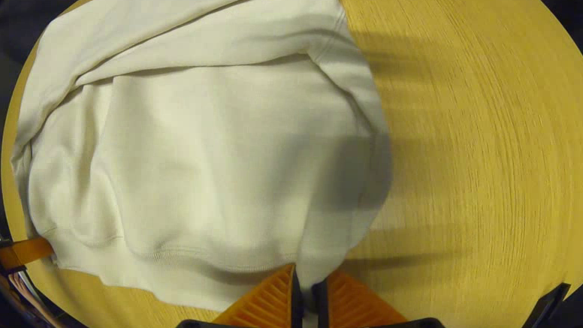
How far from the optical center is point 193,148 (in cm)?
13.8

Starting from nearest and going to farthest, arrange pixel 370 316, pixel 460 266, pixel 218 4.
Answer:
1. pixel 370 316
2. pixel 460 266
3. pixel 218 4

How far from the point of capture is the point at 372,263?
0.13 m

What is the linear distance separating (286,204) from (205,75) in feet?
0.35

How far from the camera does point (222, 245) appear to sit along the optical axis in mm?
127

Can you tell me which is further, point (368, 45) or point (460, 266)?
point (368, 45)

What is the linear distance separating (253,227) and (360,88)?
0.367 ft

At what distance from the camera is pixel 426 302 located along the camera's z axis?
0.12 meters

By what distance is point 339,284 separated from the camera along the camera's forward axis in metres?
0.12

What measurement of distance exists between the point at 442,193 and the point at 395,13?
0.562 ft

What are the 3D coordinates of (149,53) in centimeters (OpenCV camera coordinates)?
(-10.9, -9.2, 14.1)

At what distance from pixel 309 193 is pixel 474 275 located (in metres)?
0.14

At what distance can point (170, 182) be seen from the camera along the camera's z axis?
5.31 inches

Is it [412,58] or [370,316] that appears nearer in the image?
[370,316]

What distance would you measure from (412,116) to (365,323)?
13.8 centimetres

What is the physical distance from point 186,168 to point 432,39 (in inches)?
8.42

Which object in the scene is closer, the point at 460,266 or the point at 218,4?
the point at 460,266

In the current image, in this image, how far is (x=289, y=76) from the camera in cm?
14.3

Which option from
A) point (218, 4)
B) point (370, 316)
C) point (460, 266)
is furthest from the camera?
point (218, 4)

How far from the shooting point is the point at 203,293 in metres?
0.13

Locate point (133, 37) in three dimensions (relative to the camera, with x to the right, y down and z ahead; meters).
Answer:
(-0.135, -0.116, 0.141)

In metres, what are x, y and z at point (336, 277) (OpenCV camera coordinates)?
(0.024, 0.073, 0.122)

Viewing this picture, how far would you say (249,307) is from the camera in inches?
3.70
